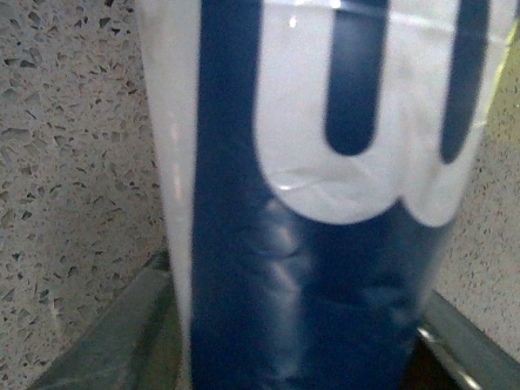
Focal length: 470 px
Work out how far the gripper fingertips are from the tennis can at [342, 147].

4.8 centimeters

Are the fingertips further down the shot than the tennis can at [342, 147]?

yes

